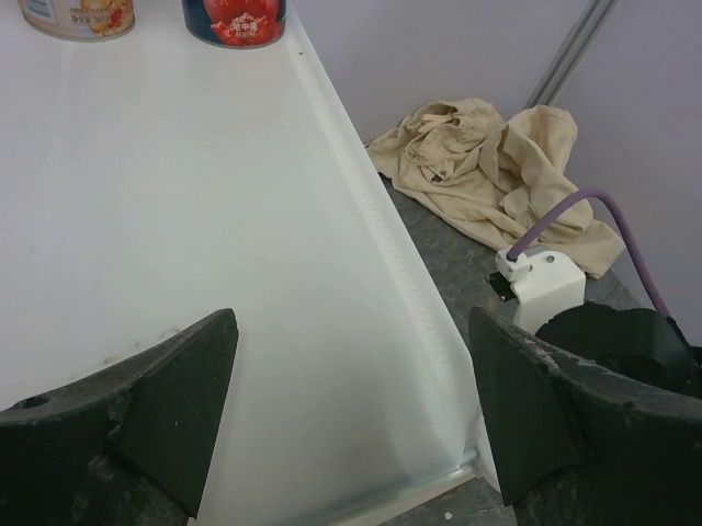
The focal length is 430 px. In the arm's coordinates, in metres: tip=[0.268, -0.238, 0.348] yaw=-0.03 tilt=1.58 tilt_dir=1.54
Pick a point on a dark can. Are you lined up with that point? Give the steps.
Dark can: pixel (225, 22)
Going straight down, the gripper lands at: (333, 356)
Gap right in the picture ≈ -0.085 m
Gap up in the picture ≈ 0.223 m
Picture right, in the arm's axes = (cos(yaw), sin(yaw)) = (cos(-0.03), sin(-0.03)) = (1.000, -0.030)
Picture up, in the arm's axes = (-sin(yaw), cos(yaw)) = (0.030, 1.000)
Move = gap right * picture right + gap up * picture up = -0.085 * (1.000, -0.030) + 0.223 * (0.030, 1.000) = (-0.078, 0.226) m
Goal = tip + move = (0.268, -0.238) + (-0.078, 0.226) = (0.190, -0.012) m
Length of the move = sqrt((-0.078)^2 + 0.226^2) = 0.239 m
Lined up (within 0.02 m)? 0.239 >= 0.02, so no
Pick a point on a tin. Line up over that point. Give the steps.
Tin: pixel (81, 21)
Going straight down, the gripper lands at: (333, 356)
Gap right in the picture ≈ -0.165 m
Gap up in the picture ≈ 0.198 m
Picture right, in the arm's axes = (cos(yaw), sin(yaw)) = (cos(-0.03), sin(-0.03)) = (1.000, -0.030)
Picture up, in the arm's axes = (-sin(yaw), cos(yaw)) = (0.030, 1.000)
Move = gap right * picture right + gap up * picture up = -0.165 * (1.000, -0.030) + 0.198 * (0.030, 1.000) = (-0.159, 0.203) m
Goal = tip + move = (0.268, -0.238) + (-0.159, 0.203) = (0.109, -0.035) m
Length of the move = sqrt((-0.159)^2 + 0.203^2) = 0.258 m
Lined up before moving (within 0.02 m)? 0.258 >= 0.02, so no
